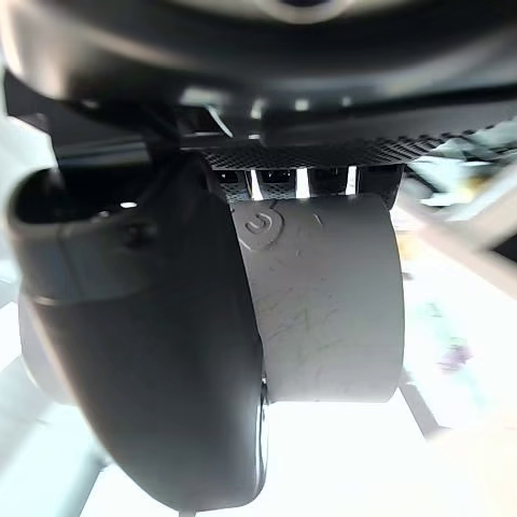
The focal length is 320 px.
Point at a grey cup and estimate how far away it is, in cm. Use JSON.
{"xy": [322, 312], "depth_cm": 8.8}
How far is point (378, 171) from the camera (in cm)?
10.8
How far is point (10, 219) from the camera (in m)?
0.043
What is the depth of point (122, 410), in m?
0.055
